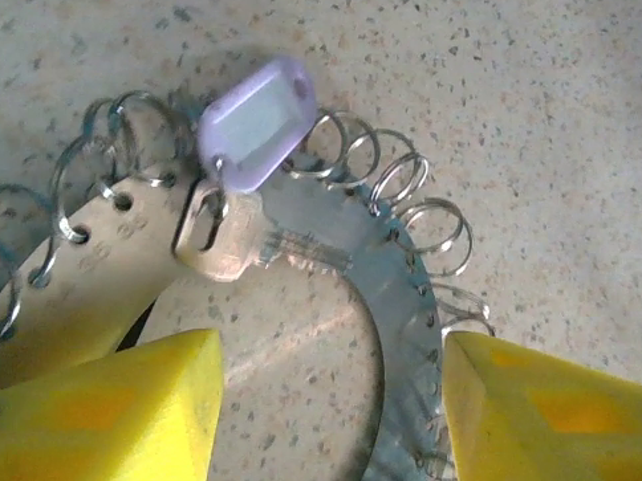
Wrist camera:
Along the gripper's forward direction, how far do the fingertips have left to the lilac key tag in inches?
1.9 inches

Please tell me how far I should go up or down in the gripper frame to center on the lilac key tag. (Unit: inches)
Up: 1.0 inches

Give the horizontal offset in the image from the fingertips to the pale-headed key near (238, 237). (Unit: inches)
Left: 1.0 inches

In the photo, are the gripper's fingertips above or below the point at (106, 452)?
Above

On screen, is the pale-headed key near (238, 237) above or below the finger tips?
Above

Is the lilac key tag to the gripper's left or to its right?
Left

